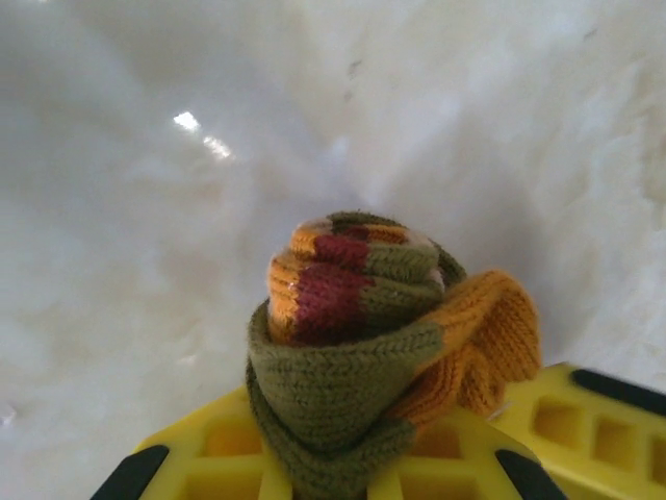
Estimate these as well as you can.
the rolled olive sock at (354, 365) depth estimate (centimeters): 5
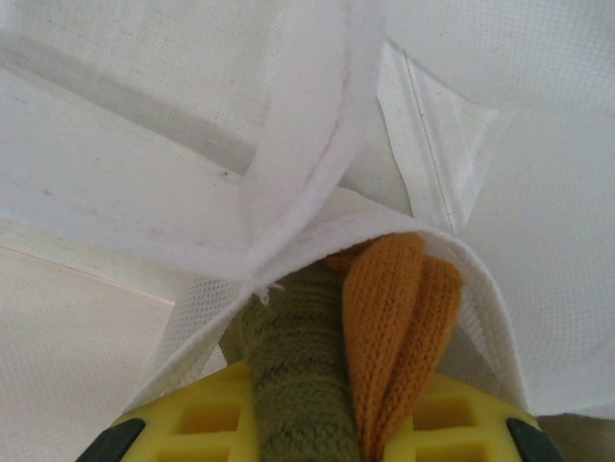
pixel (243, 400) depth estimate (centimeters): 7
